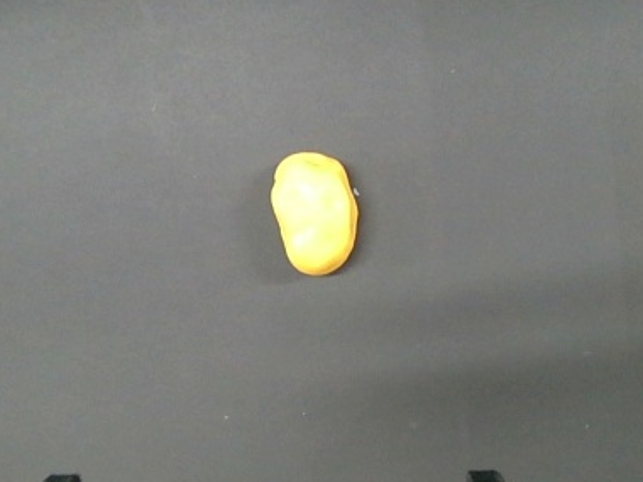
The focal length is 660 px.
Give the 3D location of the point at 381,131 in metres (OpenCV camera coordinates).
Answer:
(0.048, -0.087, 0.528)

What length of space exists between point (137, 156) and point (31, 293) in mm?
148

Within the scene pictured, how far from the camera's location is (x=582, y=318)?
542 mm

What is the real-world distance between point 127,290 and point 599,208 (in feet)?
1.288

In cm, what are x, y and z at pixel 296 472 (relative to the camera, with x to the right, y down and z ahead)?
(-2.1, 20.2, 56.2)

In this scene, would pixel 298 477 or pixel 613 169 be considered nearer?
pixel 613 169

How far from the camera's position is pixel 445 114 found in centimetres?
52.5

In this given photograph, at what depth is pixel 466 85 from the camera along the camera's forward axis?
0.522m

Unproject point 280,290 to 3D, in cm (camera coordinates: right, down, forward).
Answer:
(-3.4, 4.1, 54.4)

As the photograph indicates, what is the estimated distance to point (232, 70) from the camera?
0.524 meters

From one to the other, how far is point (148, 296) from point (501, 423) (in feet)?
1.044

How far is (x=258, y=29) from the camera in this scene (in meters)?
0.520

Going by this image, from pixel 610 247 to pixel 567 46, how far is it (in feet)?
0.538

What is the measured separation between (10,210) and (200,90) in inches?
7.33

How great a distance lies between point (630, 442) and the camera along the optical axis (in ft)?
1.815

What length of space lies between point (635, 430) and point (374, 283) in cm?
25.8

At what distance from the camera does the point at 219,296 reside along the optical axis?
545 mm

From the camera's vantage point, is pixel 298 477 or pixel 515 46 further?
pixel 298 477

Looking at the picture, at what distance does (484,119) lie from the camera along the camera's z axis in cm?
52.5

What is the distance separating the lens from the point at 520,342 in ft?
1.788
